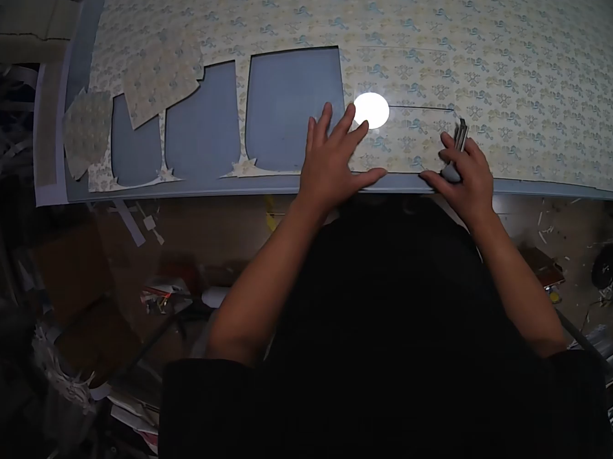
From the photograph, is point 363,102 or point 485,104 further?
point 363,102

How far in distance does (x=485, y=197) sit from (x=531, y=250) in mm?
1240

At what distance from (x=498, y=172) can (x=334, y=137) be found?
294 mm

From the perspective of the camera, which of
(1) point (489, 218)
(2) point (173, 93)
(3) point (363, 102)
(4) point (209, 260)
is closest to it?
(1) point (489, 218)

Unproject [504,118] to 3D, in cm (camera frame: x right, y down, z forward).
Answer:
(34.0, -19.4, 37.3)

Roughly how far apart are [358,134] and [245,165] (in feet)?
0.666

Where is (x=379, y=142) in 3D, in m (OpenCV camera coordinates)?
(0.117, -0.142, 0.431)

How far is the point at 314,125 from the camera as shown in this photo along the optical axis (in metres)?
0.430

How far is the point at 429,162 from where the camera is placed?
423 millimetres

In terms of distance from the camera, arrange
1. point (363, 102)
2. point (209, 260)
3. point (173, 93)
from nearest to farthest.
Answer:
point (173, 93) < point (363, 102) < point (209, 260)

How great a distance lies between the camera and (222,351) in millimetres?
330

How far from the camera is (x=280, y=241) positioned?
0.409 metres

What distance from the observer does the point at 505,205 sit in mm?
1216

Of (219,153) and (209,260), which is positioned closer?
(219,153)

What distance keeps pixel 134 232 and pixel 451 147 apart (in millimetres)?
1906

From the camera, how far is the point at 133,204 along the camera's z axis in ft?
5.297

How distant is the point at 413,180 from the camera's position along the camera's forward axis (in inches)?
17.62

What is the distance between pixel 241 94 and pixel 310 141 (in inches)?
6.20

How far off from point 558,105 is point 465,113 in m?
0.220

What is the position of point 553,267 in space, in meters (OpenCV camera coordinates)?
(1.211, 0.207, 0.987)

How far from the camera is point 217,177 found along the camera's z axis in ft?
1.640

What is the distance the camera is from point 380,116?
58.66 inches

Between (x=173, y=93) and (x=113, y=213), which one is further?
(x=113, y=213)
